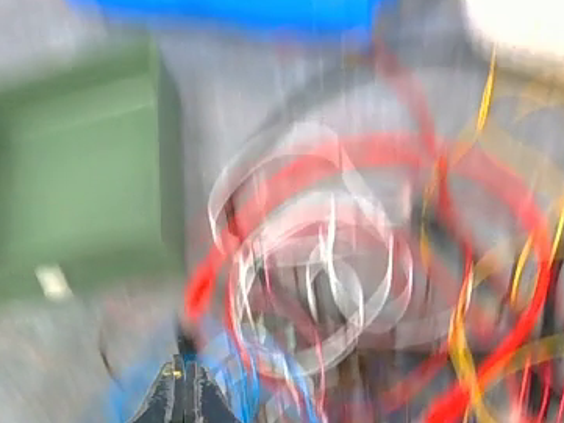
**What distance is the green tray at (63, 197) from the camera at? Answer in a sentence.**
The green tray at (63, 197) has a depth from the camera of 52.9 centimeters.

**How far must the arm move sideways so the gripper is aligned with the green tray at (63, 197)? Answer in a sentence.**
The TCP must translate sideways to align with the green tray at (63, 197), by 10.9 centimeters to the left.

